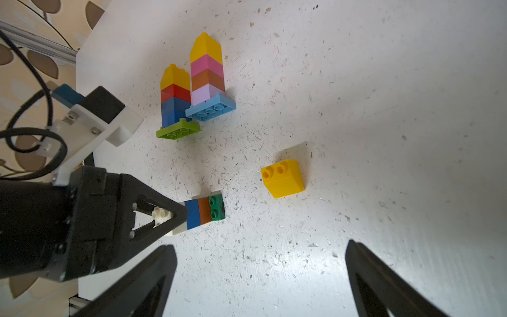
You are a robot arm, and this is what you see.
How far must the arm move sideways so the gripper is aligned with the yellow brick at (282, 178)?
2.4 centimeters to the right
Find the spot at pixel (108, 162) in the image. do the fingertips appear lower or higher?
lower
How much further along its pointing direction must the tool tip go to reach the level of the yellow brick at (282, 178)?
8.2 centimeters
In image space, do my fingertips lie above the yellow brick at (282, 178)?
no
